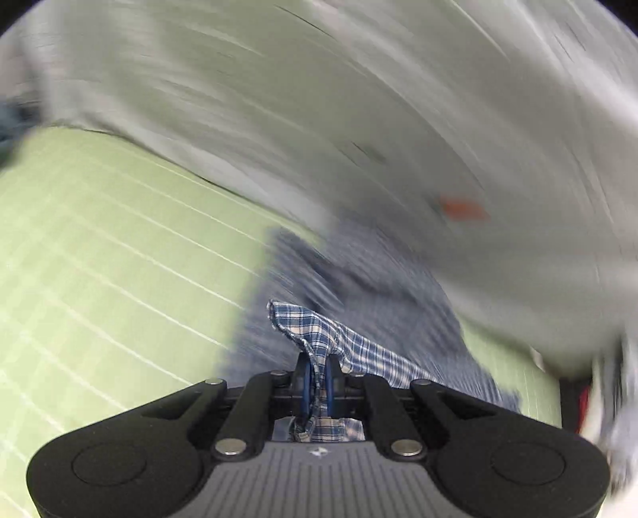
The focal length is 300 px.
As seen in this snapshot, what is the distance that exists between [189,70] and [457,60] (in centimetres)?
28.9

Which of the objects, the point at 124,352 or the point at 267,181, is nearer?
the point at 124,352

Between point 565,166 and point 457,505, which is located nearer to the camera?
point 457,505

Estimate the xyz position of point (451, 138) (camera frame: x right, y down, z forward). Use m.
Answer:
(0.126, -0.144, 0.246)

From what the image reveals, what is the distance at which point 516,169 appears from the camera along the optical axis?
24.1 centimetres

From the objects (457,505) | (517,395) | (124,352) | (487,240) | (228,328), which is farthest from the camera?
(517,395)

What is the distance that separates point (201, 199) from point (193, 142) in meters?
0.083

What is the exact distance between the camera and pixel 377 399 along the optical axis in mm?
82

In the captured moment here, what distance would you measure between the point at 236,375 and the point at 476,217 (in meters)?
0.303

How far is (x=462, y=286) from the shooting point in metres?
0.401

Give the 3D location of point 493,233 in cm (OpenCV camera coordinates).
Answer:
(20.8, -6.3, 31.5)

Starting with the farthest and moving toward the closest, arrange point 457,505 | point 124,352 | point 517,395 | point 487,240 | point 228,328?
1. point 517,395
2. point 487,240
3. point 228,328
4. point 124,352
5. point 457,505

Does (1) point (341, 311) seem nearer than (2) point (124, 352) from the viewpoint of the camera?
No

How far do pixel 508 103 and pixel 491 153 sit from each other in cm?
5.8

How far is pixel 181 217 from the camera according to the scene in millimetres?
309

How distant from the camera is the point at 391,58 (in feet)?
0.663

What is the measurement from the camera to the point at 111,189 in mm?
281

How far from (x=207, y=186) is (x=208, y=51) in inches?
7.05

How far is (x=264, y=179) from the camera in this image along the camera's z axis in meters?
0.360

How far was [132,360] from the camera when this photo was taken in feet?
0.667

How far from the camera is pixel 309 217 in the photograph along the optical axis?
1.251ft

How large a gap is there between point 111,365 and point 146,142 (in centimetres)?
31.1

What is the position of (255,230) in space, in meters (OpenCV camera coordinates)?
(-0.082, -0.067, 0.350)
